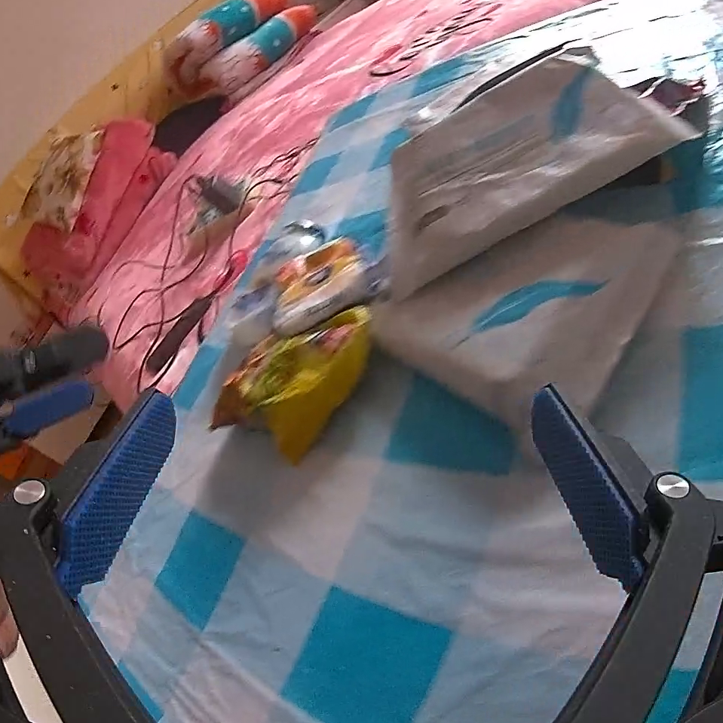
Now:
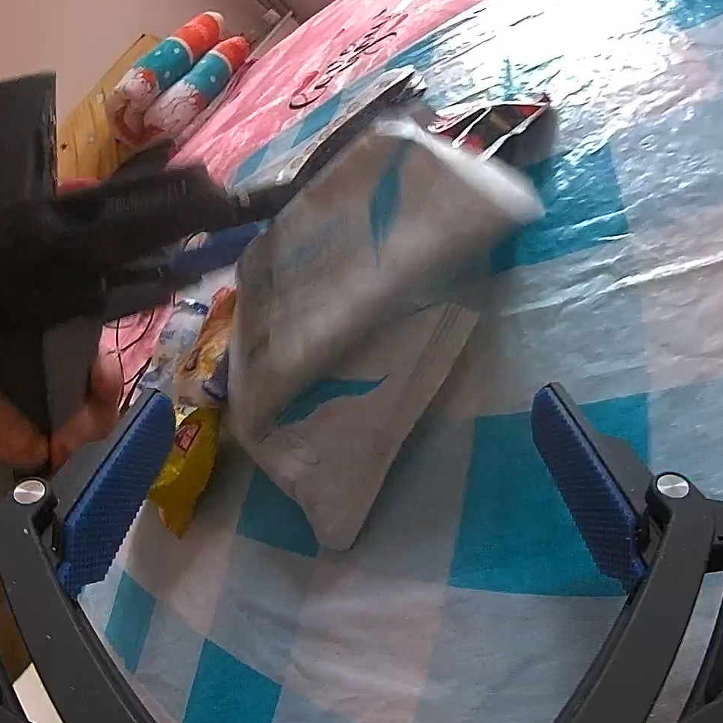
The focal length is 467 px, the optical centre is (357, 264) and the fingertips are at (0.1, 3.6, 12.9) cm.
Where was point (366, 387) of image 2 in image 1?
[588, 289]
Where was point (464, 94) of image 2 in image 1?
[619, 69]
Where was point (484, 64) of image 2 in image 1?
[630, 48]
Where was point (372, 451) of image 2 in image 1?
[593, 353]
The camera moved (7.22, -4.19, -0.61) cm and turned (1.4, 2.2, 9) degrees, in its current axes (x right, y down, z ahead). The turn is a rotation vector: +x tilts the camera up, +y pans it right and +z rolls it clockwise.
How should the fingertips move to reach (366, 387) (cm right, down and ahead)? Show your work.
In image 1: (588, 289)
Lens distortion: too large to triangulate
Depth by eye ~ 15.5 cm
Right of the camera = (x - centre x) * depth / focal length = (366 - 357) * 15.5 / 467 = 0.3 cm
Down from the camera = (y - centre y) * depth / focal length = (387 - 264) * 15.5 / 467 = 4.1 cm
From the fingertips = (right, down, depth) - fingertips = (0.3, 4.1, 15.5) - (0.1, 3.6, 12.9) = (0.2, 0.5, 2.6) cm
Between the fingers? no
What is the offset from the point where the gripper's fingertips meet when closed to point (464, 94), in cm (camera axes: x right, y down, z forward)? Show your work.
In image 1: (619, 69)
Lens distortion: too large to triangulate
Depth by eye ~ 27.2 cm
Right of the camera ~ 6.7 cm
Down from the camera ~ -10.6 cm
From the fingertips = (right, down, depth) - fingertips = (6.7, -10.6, 27.2) - (0.1, 3.6, 12.9) = (6.6, -14.2, 14.3) cm
Between the fingers? no
